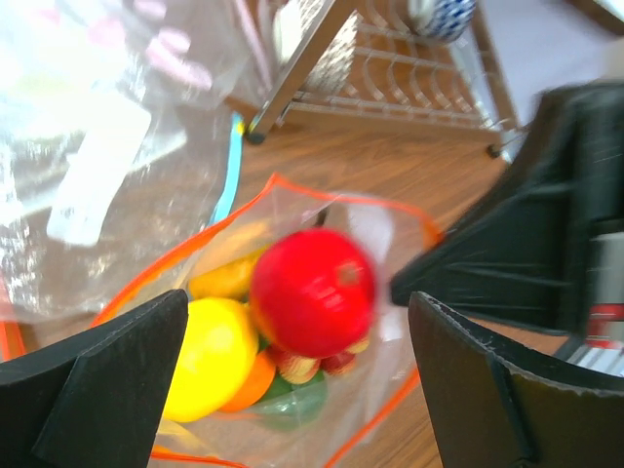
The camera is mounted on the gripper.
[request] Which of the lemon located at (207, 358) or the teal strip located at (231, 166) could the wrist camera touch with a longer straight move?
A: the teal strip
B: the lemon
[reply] A
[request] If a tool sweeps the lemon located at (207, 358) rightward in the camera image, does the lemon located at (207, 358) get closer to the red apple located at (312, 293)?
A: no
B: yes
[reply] B
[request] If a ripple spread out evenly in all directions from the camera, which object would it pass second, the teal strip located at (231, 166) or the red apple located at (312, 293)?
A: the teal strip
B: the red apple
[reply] A
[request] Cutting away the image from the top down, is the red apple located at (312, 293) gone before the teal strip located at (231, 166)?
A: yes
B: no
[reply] B
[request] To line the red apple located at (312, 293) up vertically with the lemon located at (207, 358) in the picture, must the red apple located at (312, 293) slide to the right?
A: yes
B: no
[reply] B
